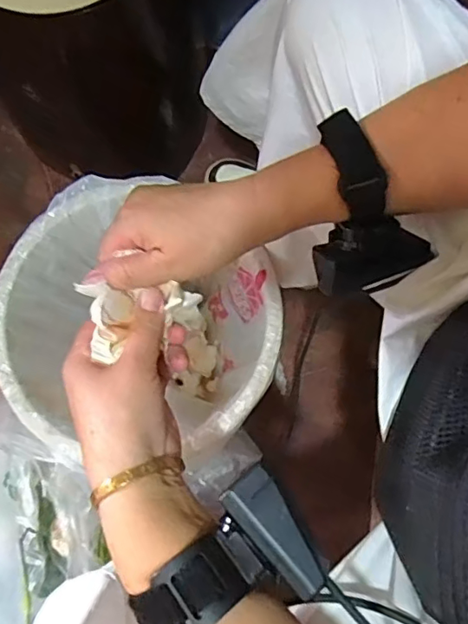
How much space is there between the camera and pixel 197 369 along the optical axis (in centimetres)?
67.2

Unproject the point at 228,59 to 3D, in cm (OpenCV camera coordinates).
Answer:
(-0.6, -24.5, 52.1)

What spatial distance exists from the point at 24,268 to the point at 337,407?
45.4 centimetres

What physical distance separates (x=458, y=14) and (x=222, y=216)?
0.207 metres

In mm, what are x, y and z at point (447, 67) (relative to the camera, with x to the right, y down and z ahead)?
(136, -156, 343)

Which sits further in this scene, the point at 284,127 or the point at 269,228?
the point at 284,127

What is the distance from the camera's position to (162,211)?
0.330m

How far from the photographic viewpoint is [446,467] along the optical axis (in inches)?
11.07

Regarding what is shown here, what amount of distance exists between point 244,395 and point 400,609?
22.2cm

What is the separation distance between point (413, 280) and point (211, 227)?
0.151 metres

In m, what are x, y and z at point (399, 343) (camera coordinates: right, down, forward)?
(0.117, 0.022, 0.389)

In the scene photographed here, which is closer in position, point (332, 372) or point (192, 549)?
point (192, 549)

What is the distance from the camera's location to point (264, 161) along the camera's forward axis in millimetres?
468

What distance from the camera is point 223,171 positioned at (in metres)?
0.789

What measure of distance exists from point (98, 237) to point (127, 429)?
31.8 centimetres

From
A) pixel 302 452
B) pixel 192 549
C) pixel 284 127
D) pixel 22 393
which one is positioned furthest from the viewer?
pixel 302 452

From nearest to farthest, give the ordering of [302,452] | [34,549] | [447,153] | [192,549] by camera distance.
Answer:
[192,549] → [447,153] → [34,549] → [302,452]

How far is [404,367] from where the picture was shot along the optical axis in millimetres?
390

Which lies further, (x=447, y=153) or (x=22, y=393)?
(x=22, y=393)

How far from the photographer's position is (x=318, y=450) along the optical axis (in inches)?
29.18

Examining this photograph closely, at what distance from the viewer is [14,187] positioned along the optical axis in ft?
2.639

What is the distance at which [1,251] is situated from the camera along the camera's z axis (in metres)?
0.796

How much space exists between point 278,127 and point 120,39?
224 millimetres
